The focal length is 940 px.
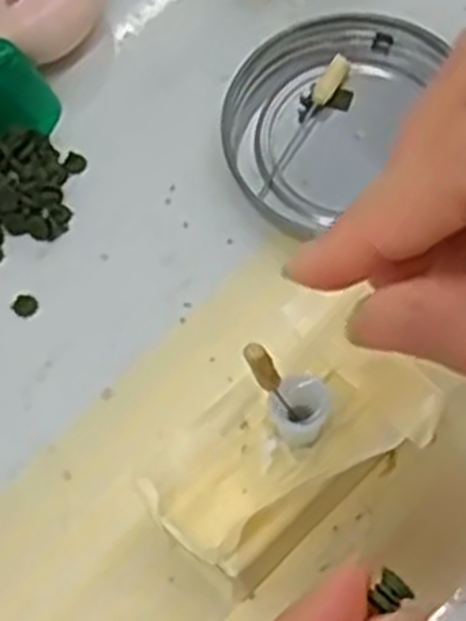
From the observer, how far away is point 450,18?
0.325 metres

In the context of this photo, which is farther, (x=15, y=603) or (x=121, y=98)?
(x=121, y=98)

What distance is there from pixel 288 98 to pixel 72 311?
9.8cm

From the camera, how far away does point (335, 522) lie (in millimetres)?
252

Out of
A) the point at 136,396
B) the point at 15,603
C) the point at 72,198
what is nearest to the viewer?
the point at 15,603

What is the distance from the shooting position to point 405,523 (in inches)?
9.72

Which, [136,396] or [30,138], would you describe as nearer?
[136,396]

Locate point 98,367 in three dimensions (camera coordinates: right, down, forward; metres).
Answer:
(-0.039, 0.017, 0.277)

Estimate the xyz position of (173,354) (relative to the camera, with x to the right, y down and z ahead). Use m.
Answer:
(-0.017, 0.013, 0.277)

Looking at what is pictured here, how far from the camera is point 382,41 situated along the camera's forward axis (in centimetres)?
31.7

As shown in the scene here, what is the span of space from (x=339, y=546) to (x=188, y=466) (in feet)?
0.173

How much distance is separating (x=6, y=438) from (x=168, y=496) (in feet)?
0.227

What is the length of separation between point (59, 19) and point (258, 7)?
0.063m

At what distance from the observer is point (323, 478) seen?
22.3 centimetres

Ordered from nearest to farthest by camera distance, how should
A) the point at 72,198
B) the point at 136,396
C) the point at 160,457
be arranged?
the point at 160,457, the point at 136,396, the point at 72,198

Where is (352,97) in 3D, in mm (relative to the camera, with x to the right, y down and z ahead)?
(38, -67, 311)

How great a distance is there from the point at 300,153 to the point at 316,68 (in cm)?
3.2

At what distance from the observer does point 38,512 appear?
0.258 meters

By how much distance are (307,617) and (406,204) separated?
0.244 ft

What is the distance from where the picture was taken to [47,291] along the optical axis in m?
0.289

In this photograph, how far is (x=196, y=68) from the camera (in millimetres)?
318

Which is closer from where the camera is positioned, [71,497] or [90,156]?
[71,497]

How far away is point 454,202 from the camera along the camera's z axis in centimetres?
16.3
